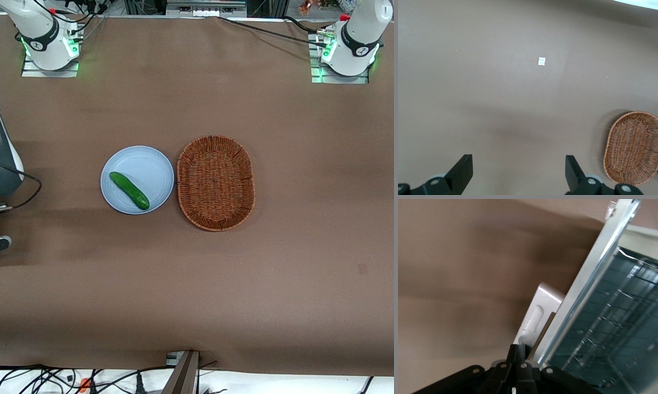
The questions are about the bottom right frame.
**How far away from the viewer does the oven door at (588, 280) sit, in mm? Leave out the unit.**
119

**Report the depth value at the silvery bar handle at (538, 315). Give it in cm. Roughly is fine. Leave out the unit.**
17

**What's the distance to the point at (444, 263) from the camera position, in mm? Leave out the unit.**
219

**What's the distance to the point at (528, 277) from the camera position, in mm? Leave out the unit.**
267

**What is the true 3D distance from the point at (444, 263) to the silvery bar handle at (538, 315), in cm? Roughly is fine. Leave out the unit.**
15

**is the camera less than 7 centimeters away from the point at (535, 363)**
no

